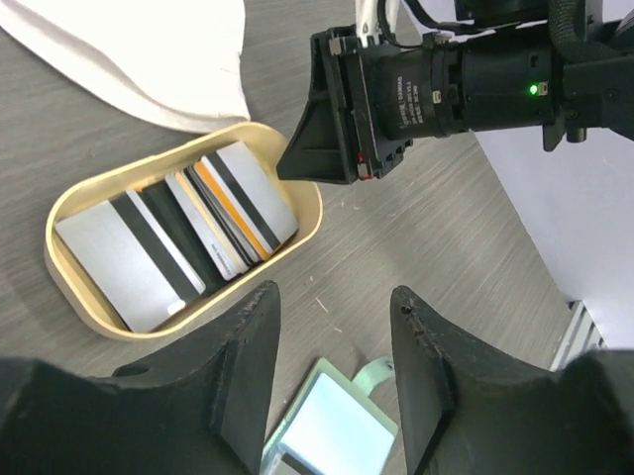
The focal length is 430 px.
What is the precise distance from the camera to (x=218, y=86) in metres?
0.347

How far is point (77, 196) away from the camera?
265 mm

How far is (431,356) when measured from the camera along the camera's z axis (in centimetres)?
8.1

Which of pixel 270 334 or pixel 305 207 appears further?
pixel 305 207

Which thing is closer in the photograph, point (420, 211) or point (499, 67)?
point (499, 67)

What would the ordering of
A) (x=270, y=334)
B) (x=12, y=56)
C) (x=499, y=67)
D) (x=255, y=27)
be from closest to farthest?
(x=270, y=334) → (x=499, y=67) → (x=12, y=56) → (x=255, y=27)

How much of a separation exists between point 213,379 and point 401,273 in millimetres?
384

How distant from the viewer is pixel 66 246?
0.268 metres

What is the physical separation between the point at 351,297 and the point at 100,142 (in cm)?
23.5

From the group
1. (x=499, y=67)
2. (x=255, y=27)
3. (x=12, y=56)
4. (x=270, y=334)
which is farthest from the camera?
(x=255, y=27)

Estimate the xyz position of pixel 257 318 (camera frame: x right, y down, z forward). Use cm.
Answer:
(-1.5, 2.0, 10.7)

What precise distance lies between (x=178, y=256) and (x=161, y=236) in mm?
18

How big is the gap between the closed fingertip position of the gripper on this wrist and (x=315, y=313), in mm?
222

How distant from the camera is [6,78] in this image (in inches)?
11.14

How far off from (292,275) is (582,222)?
0.455 meters

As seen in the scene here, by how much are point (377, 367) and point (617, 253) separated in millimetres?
430

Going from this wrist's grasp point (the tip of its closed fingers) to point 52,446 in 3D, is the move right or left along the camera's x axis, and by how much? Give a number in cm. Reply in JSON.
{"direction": "left", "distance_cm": 2.9}

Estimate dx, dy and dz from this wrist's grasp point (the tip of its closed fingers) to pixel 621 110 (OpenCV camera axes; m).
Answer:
(0.137, -0.079, 0.043)

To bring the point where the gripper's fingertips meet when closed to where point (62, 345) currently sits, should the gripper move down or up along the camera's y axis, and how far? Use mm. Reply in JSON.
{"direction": "down", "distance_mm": 46}

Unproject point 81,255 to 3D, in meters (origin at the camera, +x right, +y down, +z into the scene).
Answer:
(-0.142, 0.011, 0.266)

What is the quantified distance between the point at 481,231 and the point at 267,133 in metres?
0.332

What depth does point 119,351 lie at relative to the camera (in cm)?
27.6

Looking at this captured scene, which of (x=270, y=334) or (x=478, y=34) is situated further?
(x=478, y=34)

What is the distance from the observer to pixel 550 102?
0.220 metres

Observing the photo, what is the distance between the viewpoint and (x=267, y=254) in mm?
325

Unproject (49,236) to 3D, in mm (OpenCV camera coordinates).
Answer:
(-147, -1, 242)

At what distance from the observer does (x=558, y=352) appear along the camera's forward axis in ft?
1.907
